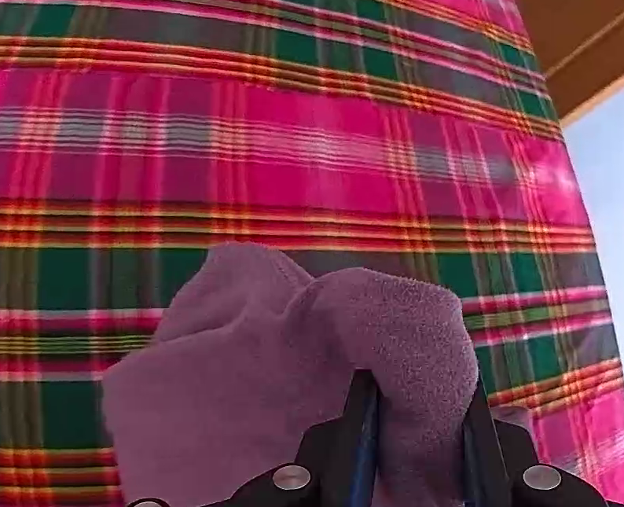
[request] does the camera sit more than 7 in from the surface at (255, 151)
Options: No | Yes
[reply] Yes
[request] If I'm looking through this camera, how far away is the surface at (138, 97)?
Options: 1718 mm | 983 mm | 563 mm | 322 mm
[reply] 322 mm
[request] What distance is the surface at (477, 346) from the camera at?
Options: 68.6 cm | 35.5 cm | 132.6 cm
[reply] 35.5 cm
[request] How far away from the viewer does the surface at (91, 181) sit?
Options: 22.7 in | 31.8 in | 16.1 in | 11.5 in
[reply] 11.5 in
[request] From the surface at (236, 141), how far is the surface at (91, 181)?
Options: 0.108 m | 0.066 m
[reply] 0.108 m
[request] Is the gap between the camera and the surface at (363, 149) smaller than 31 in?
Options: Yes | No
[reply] Yes
